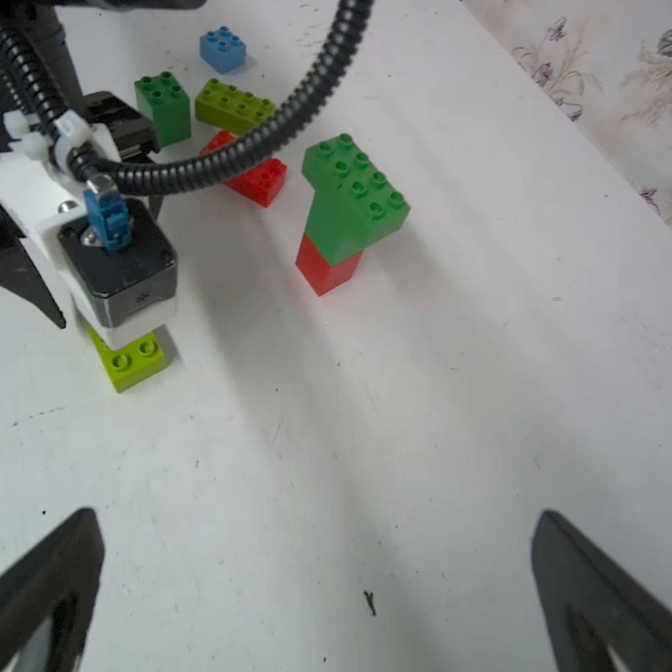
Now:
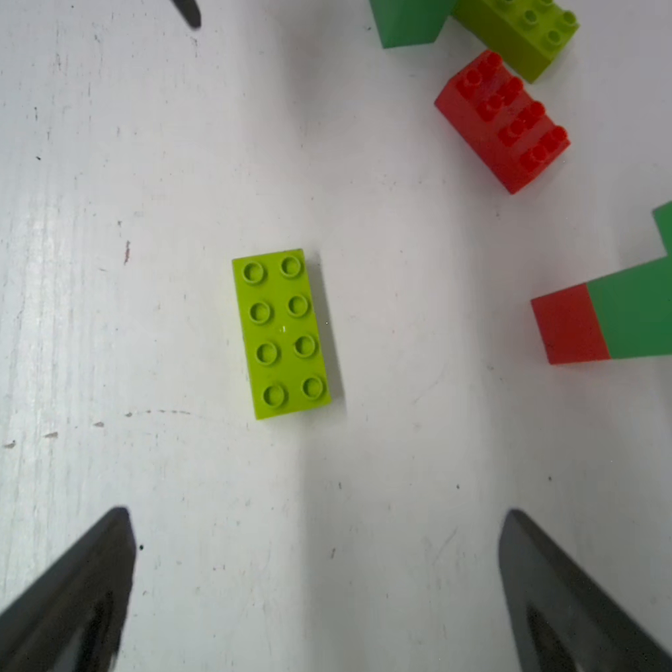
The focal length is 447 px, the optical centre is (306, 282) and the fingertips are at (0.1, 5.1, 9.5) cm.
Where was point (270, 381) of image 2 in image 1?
[115, 353]
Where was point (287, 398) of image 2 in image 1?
[130, 361]
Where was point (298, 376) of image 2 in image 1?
[136, 345]
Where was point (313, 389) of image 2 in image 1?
[148, 348]
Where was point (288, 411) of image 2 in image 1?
[139, 377]
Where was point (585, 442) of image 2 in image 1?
[355, 335]
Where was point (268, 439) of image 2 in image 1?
[129, 404]
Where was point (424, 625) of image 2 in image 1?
[276, 487]
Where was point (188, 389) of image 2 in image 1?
[60, 392]
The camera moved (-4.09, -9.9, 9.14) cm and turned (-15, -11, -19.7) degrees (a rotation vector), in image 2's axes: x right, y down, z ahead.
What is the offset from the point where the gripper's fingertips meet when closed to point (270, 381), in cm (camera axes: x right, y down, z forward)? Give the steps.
In image 1: (115, 353)
Lens distortion: small
With the camera's turn undone = (115, 353) rotated by (15, 11, 19.7) degrees = (215, 185)
Shift in y = 185 − 381 = -196 px
Pixels from centre = 185 − 282 = -97 px
Depth = (focal length × move down − pixels from centre × move ahead) / shift = (447 × (-9.9) − (-97) × 9.14) / (-196) = (-4425.3 − (-886.58)) / (-196) = -3538.72 / (-196) = 18.1 cm
Right of the camera ≈ -1.4 cm
Down from the camera ≈ 3.7 cm
Offset = (right, down, depth) − fingertips = (-1.4, 3.7, 18.1) − (0.1, 5.1, 9.5) = (-1.5, -1.4, 8.6) cm
If I closed now, would that point be between the fingertips? no
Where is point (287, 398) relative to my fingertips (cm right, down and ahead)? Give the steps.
In image 1: (130, 361)
Lens distortion: small
With the camera's turn undone = (130, 361) rotated by (15, 11, 19.7) degrees = (226, 197)
Shift in y = 197 − 398 = -201 px
Pixels from centre = 197 − 282 = -85 px
Depth = (focal length × move down − pixels from centre × move ahead) / shift = (447 × (-9.9) − (-85) × 9.14) / (-201) = (-4425.3 − (-776.9)) / (-201) = -3648.4 / (-201) = 18.2 cm
Right of the camera ≈ -0.8 cm
Down from the camera ≈ 4.4 cm
Offset = (right, down, depth) − fingertips = (-0.8, 4.4, 18.2) − (0.1, 5.1, 9.5) = (-0.9, -0.7, 8.7) cm
If I closed now, would that point be between the fingertips? no
